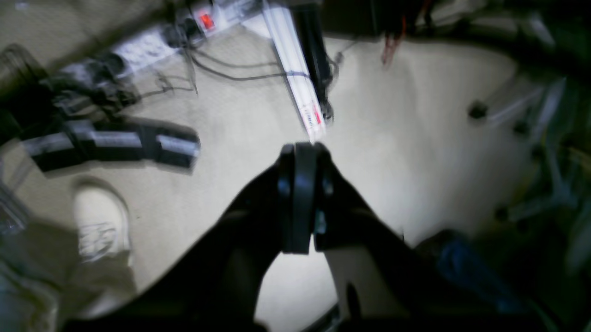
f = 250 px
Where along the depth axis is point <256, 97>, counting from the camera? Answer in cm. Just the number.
38.0
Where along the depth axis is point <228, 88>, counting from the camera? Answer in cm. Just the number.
36.6
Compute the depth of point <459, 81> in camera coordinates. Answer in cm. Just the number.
43.8
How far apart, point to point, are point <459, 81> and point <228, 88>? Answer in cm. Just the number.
39.2
